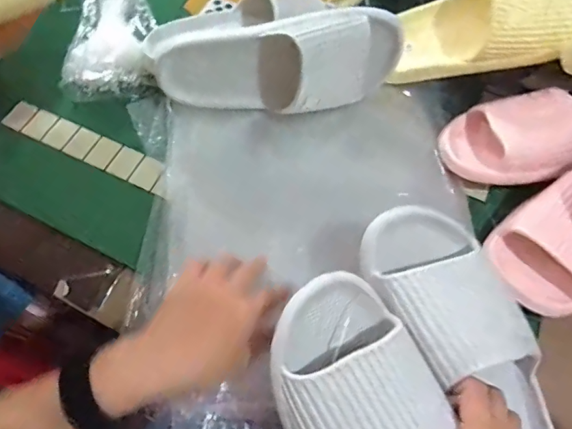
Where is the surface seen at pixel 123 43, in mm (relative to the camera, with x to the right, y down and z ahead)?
(-202, -213, 542)

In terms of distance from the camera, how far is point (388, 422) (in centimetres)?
29.8

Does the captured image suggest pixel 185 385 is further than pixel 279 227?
No

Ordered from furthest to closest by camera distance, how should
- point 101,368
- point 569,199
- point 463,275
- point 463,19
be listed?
1. point 463,19
2. point 569,199
3. point 463,275
4. point 101,368

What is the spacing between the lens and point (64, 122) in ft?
1.705

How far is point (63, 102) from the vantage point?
539 millimetres

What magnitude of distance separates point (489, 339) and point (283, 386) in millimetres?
149

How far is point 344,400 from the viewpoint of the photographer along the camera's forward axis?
1.000ft

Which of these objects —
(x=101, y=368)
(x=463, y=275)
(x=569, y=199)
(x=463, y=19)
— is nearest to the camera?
(x=101, y=368)

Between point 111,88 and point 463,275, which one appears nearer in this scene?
point 463,275

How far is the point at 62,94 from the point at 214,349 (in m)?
0.402

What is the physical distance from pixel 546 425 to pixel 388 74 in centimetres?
36.6

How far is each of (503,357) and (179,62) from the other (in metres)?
0.405

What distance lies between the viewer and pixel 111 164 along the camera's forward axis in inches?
19.65

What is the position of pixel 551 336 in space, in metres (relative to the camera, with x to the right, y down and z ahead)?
(0.259, 0.120, 0.467)

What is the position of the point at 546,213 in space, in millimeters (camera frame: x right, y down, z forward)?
(244, -1, 445)

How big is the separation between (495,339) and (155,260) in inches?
11.90

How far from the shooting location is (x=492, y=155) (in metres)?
0.501

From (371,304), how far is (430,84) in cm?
31.0

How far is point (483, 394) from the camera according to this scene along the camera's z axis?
31.8 cm

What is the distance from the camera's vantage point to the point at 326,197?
1.562ft

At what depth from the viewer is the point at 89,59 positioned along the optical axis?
1.714 ft

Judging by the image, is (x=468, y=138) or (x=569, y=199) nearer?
(x=569, y=199)
